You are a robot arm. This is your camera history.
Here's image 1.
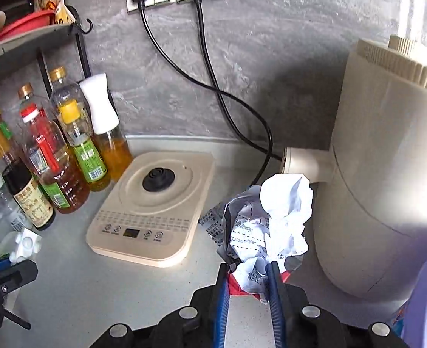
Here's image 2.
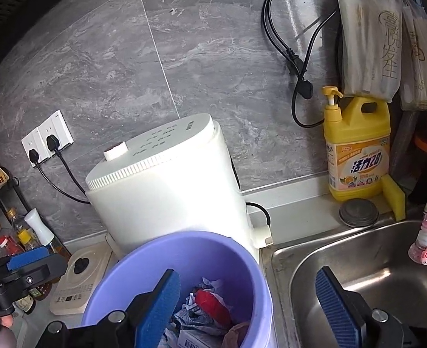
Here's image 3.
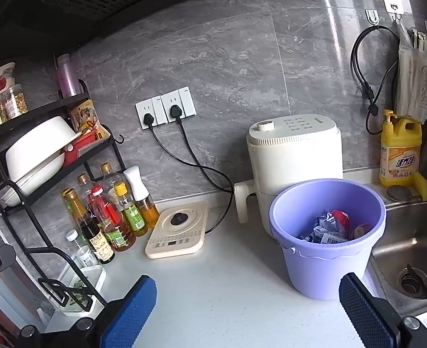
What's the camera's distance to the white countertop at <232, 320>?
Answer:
approximately 36.7 centimetres
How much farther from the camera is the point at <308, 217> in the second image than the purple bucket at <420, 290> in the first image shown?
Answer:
36.4 centimetres
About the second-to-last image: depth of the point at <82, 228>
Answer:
approximately 58.7 centimetres
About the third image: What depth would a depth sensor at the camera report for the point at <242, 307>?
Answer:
approximately 38.9 centimetres
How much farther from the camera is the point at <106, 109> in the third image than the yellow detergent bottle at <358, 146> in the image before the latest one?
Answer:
31.8 centimetres
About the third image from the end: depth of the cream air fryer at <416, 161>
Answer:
approximately 10.4 centimetres
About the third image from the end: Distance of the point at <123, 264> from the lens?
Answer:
approximately 29.6 centimetres
